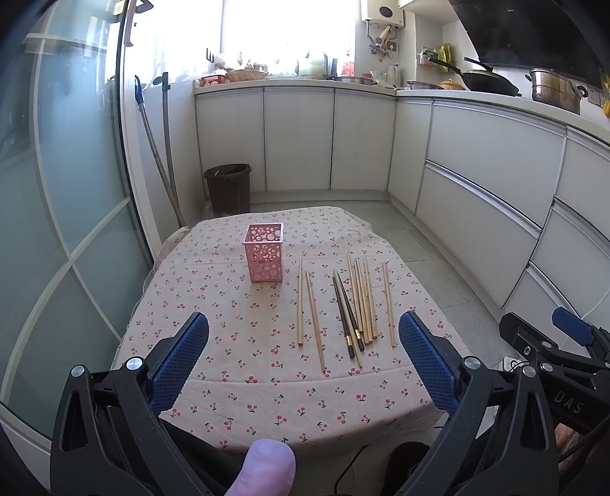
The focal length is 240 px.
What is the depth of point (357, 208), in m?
1.471
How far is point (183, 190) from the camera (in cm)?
104.1
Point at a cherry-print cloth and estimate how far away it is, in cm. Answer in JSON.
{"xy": [236, 343], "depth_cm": 35.5}
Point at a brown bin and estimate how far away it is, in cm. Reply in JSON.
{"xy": [229, 188], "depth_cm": 110.6}
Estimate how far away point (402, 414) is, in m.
0.249
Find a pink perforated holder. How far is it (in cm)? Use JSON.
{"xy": [264, 252], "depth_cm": 44.7}
